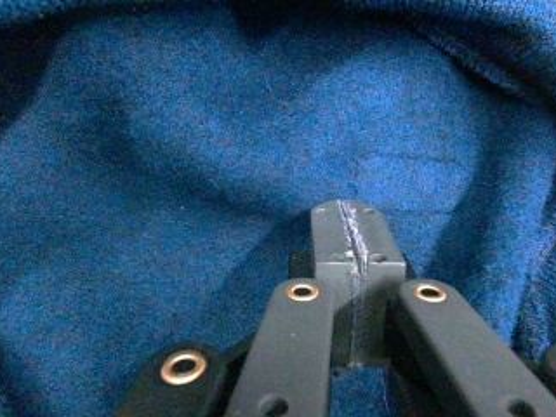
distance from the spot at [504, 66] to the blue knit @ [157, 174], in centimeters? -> 11.0 cm
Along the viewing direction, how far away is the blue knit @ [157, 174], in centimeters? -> 11.1 cm
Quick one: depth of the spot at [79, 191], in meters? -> 0.111 m
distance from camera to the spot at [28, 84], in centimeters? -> 10.7 cm
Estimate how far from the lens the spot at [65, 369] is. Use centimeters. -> 10.4 cm
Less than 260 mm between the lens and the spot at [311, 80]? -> yes
